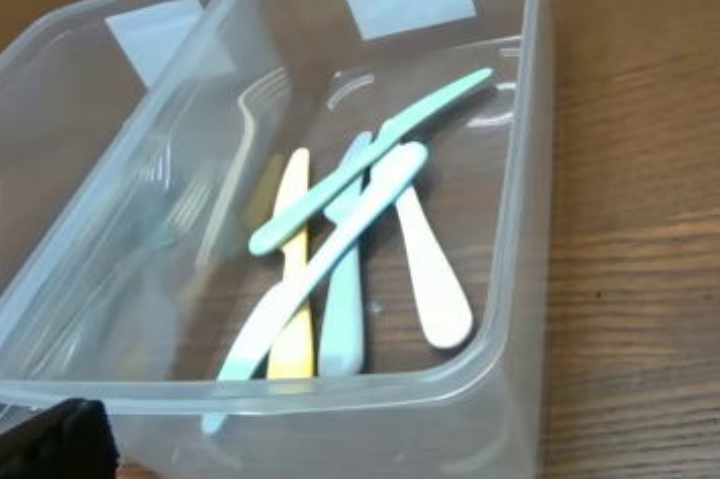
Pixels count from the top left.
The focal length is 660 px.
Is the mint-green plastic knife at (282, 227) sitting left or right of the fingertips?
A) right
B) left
B)
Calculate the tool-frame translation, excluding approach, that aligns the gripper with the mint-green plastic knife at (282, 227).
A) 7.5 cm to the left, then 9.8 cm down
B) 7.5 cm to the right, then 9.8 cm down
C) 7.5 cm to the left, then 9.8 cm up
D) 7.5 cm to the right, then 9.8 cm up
A)
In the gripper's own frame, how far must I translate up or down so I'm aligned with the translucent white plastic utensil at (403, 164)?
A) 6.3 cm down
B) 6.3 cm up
A)
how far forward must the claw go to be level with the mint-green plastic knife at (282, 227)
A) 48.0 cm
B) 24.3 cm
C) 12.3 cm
B)
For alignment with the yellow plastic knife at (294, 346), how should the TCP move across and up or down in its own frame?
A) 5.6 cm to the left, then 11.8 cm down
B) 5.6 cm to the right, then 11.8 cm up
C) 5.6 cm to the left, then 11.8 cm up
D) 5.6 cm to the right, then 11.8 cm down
A)
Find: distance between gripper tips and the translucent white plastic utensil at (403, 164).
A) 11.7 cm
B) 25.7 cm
B)
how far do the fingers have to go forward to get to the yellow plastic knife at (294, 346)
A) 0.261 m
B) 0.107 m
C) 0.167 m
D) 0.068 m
C)
